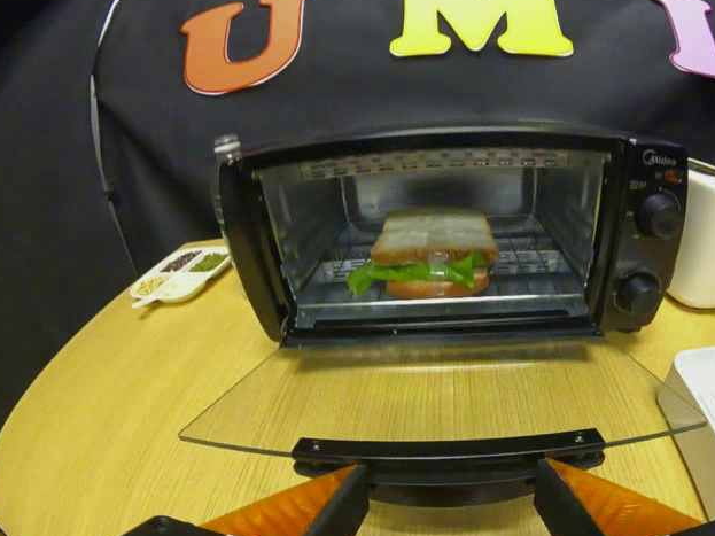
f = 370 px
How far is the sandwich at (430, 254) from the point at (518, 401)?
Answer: About 14 cm.
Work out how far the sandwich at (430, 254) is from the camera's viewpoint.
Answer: About 27 cm.
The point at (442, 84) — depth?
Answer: About 57 cm.
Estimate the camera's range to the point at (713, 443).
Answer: About 10 cm.
